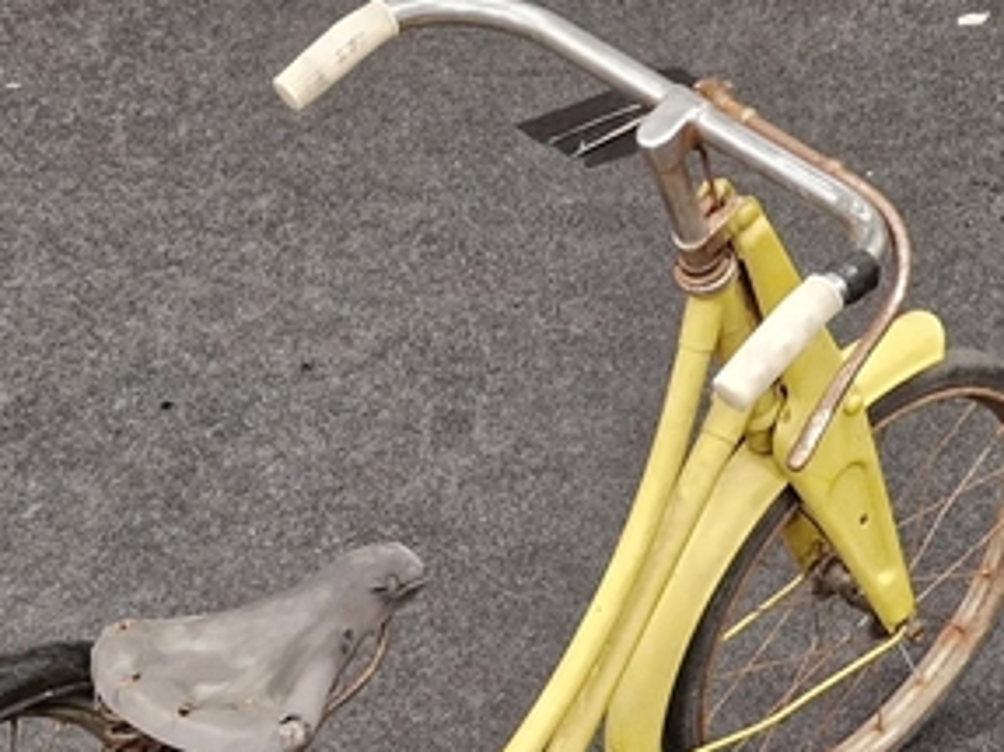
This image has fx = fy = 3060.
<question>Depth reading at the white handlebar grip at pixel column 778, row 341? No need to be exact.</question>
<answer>1.5 metres</answer>
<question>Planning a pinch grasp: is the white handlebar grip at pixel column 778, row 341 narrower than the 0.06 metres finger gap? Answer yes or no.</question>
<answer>yes</answer>
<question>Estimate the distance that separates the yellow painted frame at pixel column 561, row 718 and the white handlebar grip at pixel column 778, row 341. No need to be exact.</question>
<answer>0.3 metres</answer>
